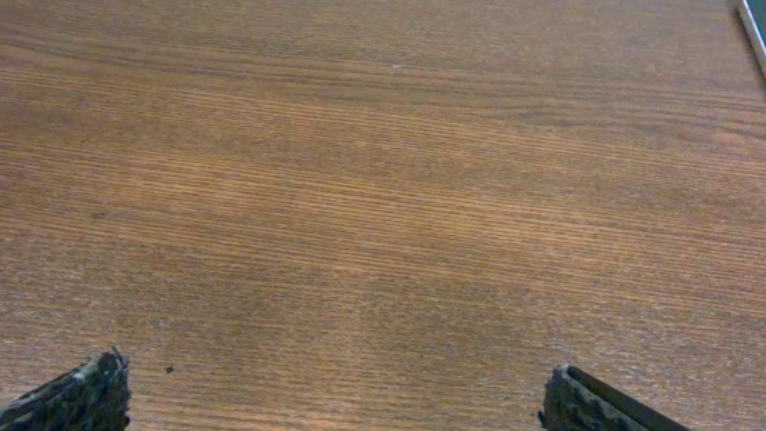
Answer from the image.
Aligning the claw with the phone seen at x=763, y=8 in the gripper's own frame takes 11.0 inches to the right and 2.9 inches up.
In the gripper's forward direction, the gap from the tips to the phone seen at x=763, y=8 measures 10.3 inches.
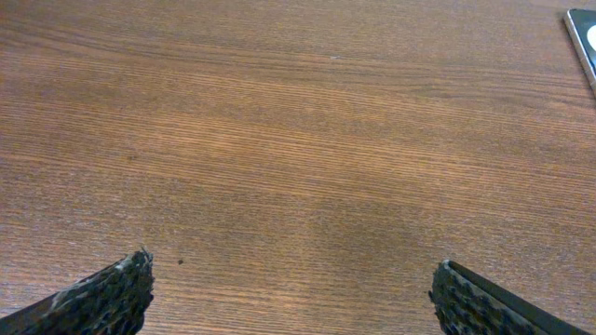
Aligning the claw with the phone seen at x=580, y=18 in the gripper's own frame takes 11.0 inches to the right and 2.9 inches up.
In the gripper's forward direction, the gap from the tips to the phone seen at x=580, y=18 measures 10.3 inches.
